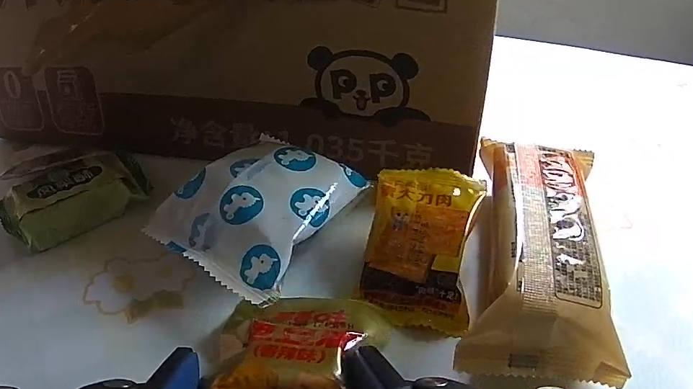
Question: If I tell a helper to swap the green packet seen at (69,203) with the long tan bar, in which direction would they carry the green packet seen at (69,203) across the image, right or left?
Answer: Right

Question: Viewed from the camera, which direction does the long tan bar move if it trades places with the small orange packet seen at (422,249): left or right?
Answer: Left

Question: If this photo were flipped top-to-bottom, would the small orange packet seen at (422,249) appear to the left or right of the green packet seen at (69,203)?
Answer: Right

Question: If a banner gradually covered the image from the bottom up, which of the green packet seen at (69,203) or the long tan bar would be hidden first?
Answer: The long tan bar

